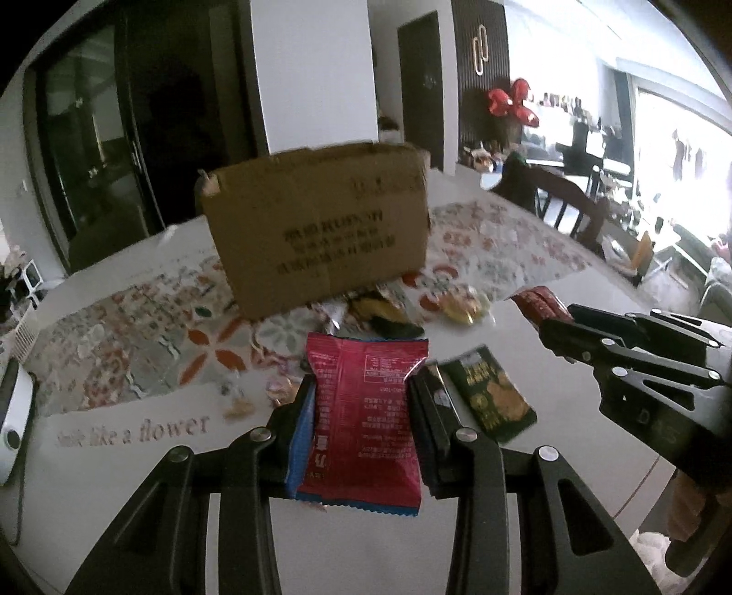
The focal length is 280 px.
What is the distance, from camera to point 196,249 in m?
0.485

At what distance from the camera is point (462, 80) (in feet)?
5.835

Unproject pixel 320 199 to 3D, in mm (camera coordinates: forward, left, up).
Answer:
(244, 39, 103)

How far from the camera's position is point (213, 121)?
112.8 cm

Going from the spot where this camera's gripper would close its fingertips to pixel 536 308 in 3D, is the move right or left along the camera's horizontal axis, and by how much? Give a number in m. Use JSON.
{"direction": "right", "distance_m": 0.104}

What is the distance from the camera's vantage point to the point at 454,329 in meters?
0.271

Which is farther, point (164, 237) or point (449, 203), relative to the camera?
point (164, 237)

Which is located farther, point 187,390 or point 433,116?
point 433,116

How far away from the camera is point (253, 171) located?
32.0 cm

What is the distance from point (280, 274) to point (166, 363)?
17.1 centimetres

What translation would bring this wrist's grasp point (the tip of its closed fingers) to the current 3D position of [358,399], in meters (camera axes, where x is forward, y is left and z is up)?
(-0.025, 0.001, 0.000)

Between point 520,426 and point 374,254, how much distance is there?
22.5 centimetres

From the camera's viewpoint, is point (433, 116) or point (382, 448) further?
point (433, 116)

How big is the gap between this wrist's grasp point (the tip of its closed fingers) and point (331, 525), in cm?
11.0

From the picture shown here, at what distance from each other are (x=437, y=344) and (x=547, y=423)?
0.127 m

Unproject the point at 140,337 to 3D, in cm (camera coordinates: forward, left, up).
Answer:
(29.9, 30.8, -3.7)

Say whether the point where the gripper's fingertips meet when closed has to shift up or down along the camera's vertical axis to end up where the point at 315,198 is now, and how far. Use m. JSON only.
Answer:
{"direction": "up", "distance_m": 0.138}

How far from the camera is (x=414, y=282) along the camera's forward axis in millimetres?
336

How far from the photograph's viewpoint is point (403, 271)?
1.107 feet

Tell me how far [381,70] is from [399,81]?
20.47 inches

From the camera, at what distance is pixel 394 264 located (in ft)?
1.065

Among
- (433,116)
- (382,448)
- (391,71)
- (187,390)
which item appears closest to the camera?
(382,448)

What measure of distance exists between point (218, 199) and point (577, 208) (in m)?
0.727

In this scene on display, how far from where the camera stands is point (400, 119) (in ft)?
9.751

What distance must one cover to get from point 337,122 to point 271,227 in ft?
4.364

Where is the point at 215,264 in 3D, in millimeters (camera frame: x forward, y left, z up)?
(422, 247, 77)

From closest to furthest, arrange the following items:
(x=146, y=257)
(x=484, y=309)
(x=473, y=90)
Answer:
1. (x=484, y=309)
2. (x=146, y=257)
3. (x=473, y=90)
